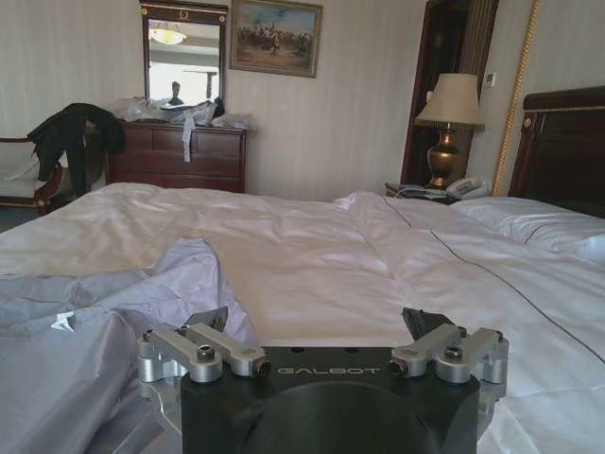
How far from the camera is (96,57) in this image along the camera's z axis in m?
3.27

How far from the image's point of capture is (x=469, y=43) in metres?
2.62

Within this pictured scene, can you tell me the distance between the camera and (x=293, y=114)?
3.58 metres

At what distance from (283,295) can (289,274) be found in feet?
0.34

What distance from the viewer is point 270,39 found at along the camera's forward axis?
3366 millimetres

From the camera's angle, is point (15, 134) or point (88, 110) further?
point (15, 134)

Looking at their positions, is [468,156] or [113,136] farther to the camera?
[113,136]

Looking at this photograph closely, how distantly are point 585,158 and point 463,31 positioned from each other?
230.0 cm

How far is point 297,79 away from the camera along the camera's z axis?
3495 mm

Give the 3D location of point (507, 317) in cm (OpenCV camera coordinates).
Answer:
(35.4, 15.0, 62.3)

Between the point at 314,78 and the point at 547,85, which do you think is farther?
the point at 314,78

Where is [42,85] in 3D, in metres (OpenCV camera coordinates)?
(-2.299, -1.287, 3.294)

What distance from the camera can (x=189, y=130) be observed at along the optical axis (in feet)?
9.91

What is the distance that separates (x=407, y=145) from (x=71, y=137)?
2921 millimetres

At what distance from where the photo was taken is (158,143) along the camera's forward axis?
3.07 meters

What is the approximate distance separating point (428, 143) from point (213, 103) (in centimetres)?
206.3

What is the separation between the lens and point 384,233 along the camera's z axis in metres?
1.14
